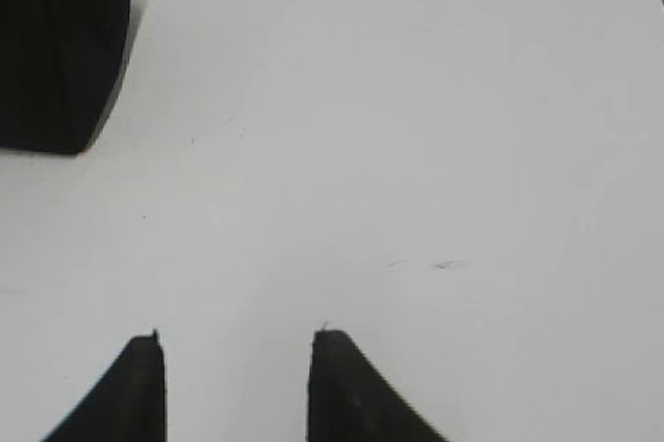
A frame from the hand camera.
**Question:** How much should the hand move in the plane perpendicular to the gripper's axis to point right at the bag @ 7,40?
**Answer:** 11.5 centimeters left, 2.2 centimeters up

**Question:** In the direction the fingers point, how far is the bag @ 7,40 ahead of the jaws?
**Answer:** about 27.3 centimeters

